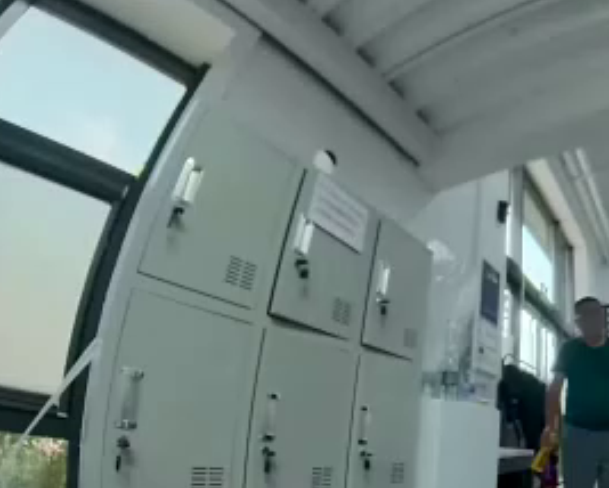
Operator: Which has more distance from the camera: point (185, 482) or point (407, 352)?
a: point (407, 352)
b: point (185, 482)
Robot: a
Operator: Which has more distance from the camera: point (585, 245) or point (382, 304)?
a: point (585, 245)
b: point (382, 304)
Robot: a
Operator: Which has more distance from the camera: point (350, 181) or point (543, 299)?
a: point (543, 299)
b: point (350, 181)
Robot: a
Operator: From the camera, how far is point (496, 96)?
a: 8.6 ft
b: 12.7 ft
c: 3.9 ft
d: 5.8 ft
Robot: d
Operator: How far apart, point to point, are point (407, 352) and point (185, 482)?
a: 4.6 ft
b: 8.9 ft
c: 2.4 ft
d: 16.9 ft
Robot: c
